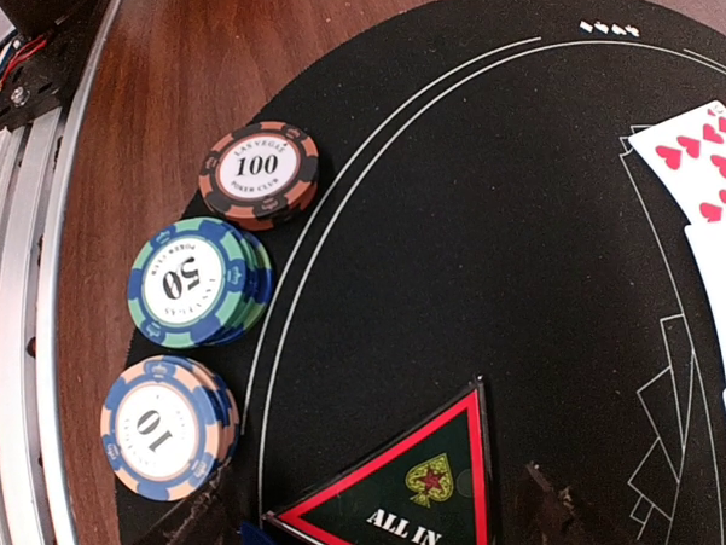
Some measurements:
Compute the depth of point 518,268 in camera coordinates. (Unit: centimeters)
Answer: 12 cm.
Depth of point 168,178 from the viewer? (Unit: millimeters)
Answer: 144 mm.
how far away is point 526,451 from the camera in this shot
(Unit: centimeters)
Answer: 10 cm.
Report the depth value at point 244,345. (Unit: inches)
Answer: 5 in.
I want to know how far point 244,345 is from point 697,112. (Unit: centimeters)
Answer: 22 cm.
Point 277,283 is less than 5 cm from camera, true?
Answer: No.
